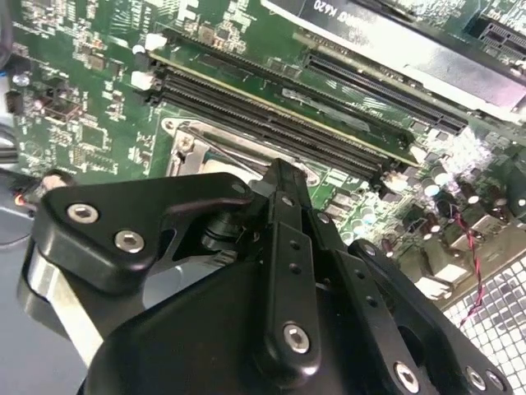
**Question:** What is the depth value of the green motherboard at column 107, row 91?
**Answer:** 7.4 in.

